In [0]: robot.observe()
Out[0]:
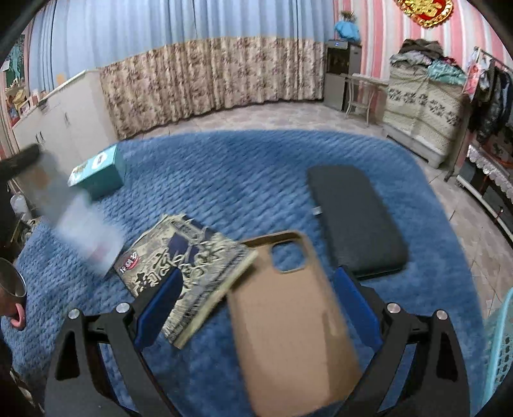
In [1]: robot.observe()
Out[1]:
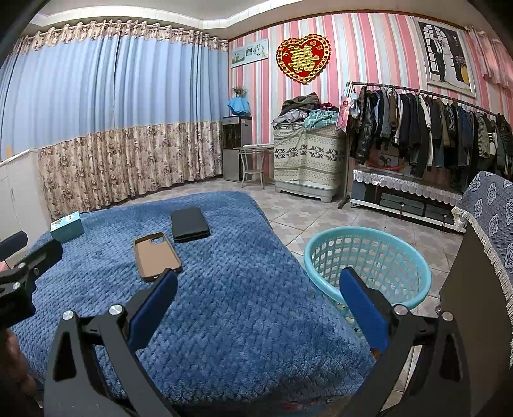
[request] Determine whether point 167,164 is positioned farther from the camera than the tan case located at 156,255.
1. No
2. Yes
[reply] 2
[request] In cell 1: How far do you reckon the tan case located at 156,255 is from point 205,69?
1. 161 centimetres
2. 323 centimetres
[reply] 2
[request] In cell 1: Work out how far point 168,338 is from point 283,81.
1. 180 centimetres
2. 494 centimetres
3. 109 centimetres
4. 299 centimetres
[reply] 4
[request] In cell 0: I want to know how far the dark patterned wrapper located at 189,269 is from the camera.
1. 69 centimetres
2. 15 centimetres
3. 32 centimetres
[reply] 2
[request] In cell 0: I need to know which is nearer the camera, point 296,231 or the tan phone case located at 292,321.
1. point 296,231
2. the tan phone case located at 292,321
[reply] 2
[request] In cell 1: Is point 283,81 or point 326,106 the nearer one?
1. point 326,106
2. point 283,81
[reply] 1
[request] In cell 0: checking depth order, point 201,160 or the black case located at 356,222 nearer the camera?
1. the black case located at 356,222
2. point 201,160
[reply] 1
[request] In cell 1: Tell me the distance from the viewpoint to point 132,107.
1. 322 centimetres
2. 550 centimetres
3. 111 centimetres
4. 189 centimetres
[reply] 4
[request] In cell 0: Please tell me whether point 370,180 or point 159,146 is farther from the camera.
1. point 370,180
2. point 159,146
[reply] 2
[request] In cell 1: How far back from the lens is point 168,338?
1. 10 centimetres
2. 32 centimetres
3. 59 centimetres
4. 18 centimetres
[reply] 4
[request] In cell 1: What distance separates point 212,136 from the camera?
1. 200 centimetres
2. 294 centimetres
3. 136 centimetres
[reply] 2
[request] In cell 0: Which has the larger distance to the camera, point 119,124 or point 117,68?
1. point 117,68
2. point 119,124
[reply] 2
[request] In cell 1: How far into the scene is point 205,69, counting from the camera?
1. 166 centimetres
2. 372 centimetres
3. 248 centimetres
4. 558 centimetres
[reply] 3
